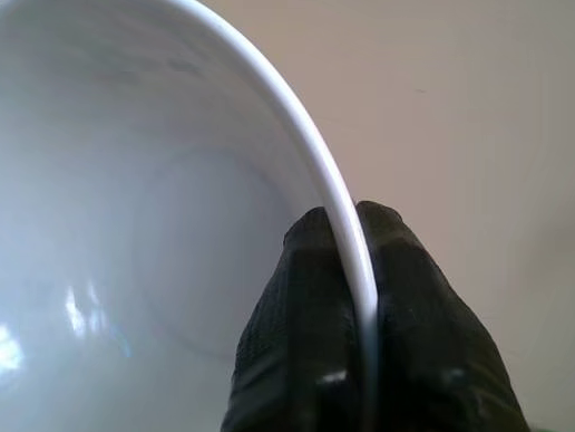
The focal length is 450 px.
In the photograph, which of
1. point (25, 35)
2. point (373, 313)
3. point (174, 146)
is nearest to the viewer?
point (373, 313)

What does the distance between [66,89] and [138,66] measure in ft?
0.085

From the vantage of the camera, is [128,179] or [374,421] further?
[128,179]

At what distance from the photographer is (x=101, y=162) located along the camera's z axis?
13.7 cm

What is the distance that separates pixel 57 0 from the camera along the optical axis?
0.293 ft

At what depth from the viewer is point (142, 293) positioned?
0.485 ft

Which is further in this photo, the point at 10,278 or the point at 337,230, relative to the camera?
the point at 10,278

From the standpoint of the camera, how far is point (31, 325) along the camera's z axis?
0.151 meters

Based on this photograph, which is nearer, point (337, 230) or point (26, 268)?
point (337, 230)

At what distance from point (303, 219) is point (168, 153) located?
2.70 inches

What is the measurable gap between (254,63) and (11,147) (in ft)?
0.330

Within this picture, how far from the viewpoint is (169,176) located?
133 mm

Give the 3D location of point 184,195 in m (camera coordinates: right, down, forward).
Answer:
(-0.030, -0.006, 0.134)

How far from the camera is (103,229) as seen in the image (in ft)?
0.478

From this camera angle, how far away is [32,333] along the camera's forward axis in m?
0.152

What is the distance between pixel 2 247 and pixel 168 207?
5.6 cm

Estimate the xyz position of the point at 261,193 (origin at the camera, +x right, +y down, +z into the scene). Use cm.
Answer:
(-0.7, -0.6, 12.0)

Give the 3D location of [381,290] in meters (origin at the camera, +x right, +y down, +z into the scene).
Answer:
(0.013, 0.011, 0.064)

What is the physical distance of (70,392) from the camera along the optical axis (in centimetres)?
15.0

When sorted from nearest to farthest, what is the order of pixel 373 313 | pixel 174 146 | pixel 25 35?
pixel 373 313, pixel 25 35, pixel 174 146

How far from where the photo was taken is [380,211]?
7.7cm

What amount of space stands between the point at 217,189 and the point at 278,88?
0.065 meters

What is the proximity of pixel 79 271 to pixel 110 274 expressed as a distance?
0.035 ft
